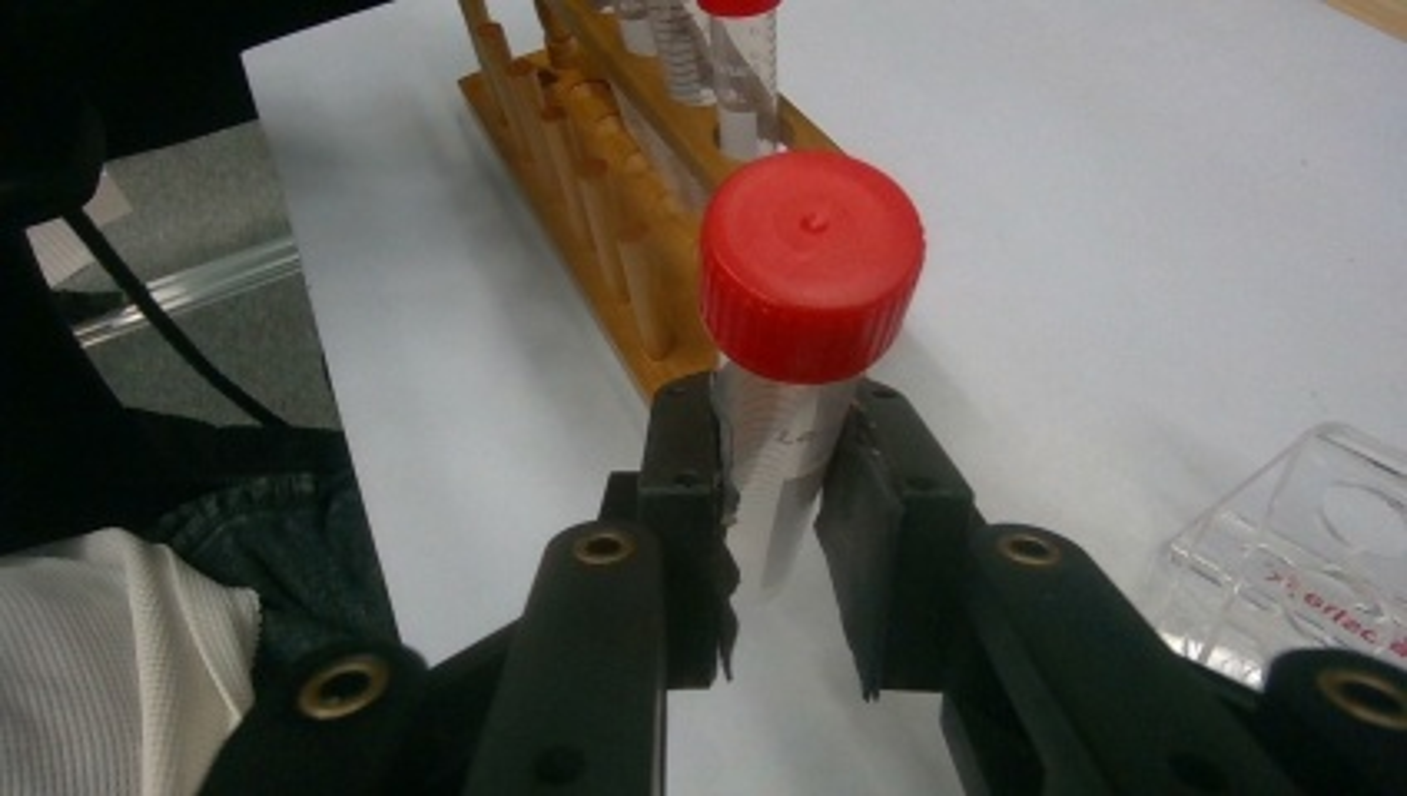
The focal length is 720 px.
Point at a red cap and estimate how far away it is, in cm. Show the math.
Location: (814, 230)
Endpoints: (813, 154), (813, 383)
Size in the image = 383 - 154 = 229 px
True size ≈ 1.8 cm
Distance from the camera = focal length · true size / size in the image = 720 · 1.8 / 229 = 5.7 cm
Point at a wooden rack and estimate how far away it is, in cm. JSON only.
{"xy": [598, 190], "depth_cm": 21.6}
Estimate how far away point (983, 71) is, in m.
0.349
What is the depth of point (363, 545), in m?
0.300
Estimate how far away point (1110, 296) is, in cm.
26.9
